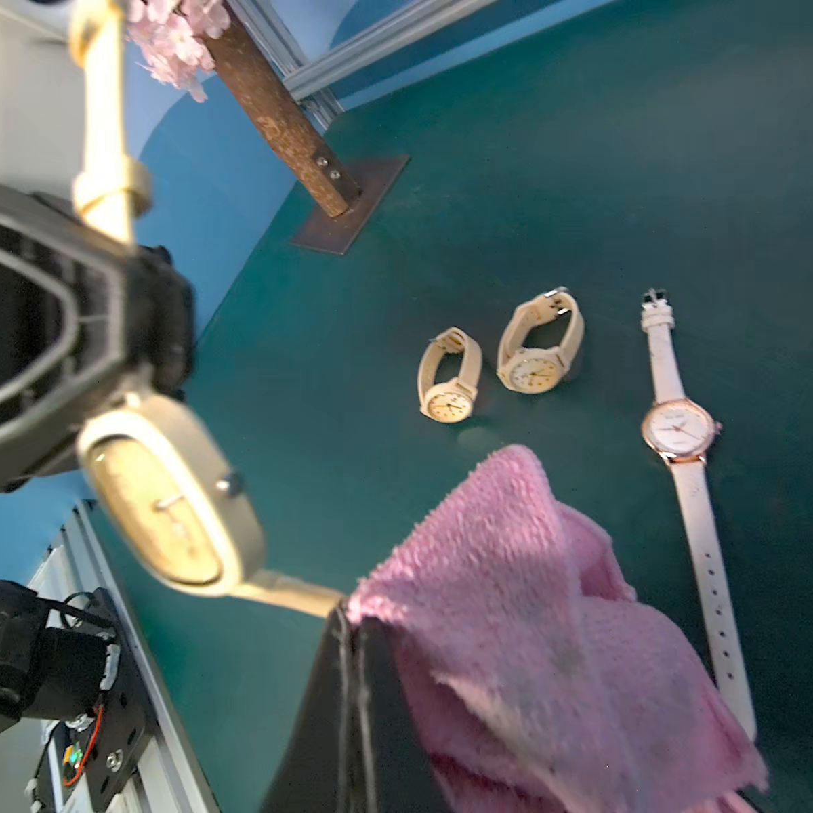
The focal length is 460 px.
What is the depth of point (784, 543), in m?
0.193
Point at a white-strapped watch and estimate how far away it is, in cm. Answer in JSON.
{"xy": [530, 370], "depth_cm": 28.5}
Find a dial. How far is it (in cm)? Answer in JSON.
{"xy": [679, 427], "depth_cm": 23.2}
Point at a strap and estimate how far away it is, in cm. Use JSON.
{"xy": [689, 472], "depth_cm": 22.3}
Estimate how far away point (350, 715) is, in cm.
7.1
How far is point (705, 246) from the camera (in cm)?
28.0
